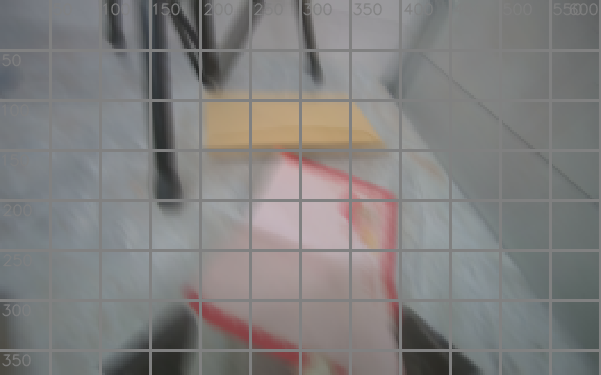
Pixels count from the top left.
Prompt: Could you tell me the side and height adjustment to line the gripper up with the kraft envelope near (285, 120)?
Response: left 9mm, up 51mm

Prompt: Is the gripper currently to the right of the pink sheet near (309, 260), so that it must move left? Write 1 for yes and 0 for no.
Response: 0

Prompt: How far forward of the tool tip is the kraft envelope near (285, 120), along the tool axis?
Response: 219mm

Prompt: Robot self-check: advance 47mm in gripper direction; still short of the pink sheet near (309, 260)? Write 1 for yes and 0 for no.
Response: 1

